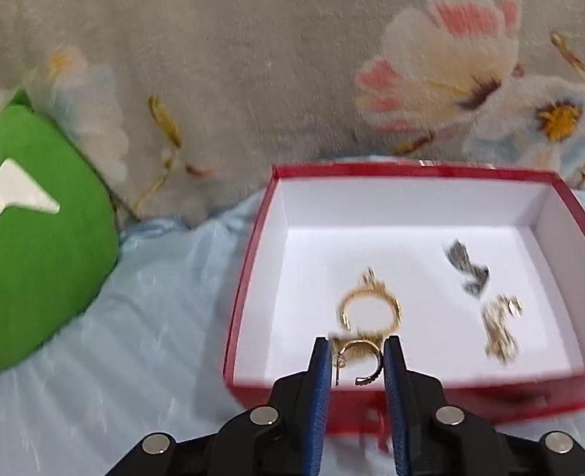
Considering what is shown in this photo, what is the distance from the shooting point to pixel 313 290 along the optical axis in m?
0.366

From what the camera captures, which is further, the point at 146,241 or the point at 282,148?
the point at 146,241

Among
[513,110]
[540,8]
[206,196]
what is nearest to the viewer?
[540,8]

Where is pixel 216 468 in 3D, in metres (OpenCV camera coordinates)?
(-0.018, 0.047, 0.063)

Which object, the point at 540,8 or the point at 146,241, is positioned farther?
the point at 146,241

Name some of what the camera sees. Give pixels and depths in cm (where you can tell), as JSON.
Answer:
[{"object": "small gold hoop earring", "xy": [356, 357]}, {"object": "grey floral blanket", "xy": [356, 19], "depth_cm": 29.7}]

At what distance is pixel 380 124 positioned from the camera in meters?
0.387

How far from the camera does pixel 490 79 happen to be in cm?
32.5

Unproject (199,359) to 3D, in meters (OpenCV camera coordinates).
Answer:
(-0.092, 0.113, 0.323)

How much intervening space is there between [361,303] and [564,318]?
0.220m

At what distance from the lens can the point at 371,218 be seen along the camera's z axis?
41.5 cm

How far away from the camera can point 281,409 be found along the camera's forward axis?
0.086m

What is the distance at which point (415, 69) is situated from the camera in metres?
0.330

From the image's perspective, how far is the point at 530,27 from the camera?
0.268 meters

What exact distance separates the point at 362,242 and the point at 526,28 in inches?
12.16

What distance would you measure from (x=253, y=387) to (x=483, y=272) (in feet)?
0.900

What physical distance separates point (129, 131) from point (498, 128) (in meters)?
0.446

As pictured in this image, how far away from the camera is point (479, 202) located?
1.225ft
